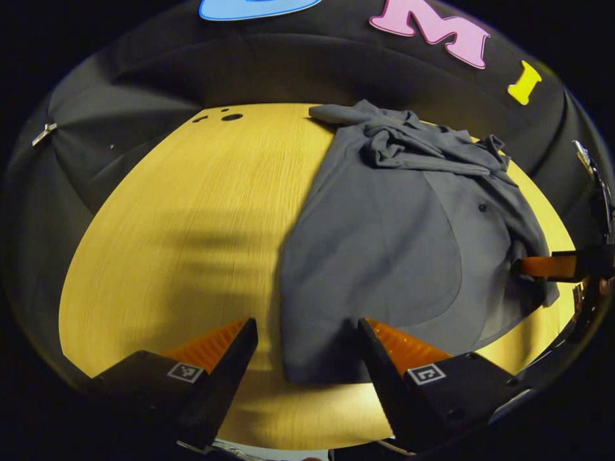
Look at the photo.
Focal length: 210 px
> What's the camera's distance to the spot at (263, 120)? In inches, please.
15.7 inches
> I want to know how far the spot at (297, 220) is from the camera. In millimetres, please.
218 millimetres
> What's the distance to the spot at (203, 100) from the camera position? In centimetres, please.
42.7 centimetres
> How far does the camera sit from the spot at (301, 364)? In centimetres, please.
12.9 centimetres
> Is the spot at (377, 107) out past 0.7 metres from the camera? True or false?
False
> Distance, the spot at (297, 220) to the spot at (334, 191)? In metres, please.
0.066 metres
